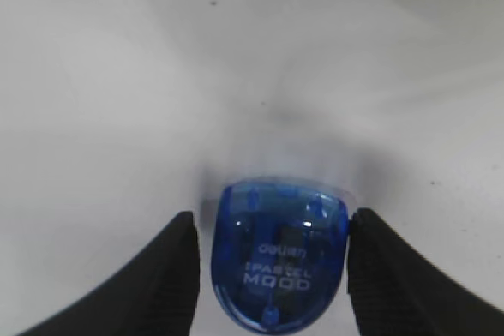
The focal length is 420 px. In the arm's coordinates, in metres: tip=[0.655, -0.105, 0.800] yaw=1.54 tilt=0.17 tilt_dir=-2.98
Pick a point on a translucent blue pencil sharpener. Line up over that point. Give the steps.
Translucent blue pencil sharpener: at (280, 231)
Where the gripper would land: (271, 222)
Error right in the image ≈ 0.002 m
Error up in the image ≈ 0.001 m
Image right, in the arm's axes = (cos(yaw), sin(yaw)) = (cos(1.54), sin(1.54)) = (0.031, 1.000)
Image up, in the arm's axes = (-sin(yaw), cos(yaw)) = (-1.000, 0.031)
Move = error right × image right + error up × image up = 0.002 × (0.031, 1.000) + 0.001 × (-1.000, 0.031) = (-0.001, 0.002) m
Target = tip + move = (0.655, -0.105) + (-0.001, 0.002) = (0.654, -0.103) m
Length of the move = √((-0.001)² + 0.002²) = 0.002 m
Lined up to begin with (within 0.02 m)? 0.002 < 0.02, so yes
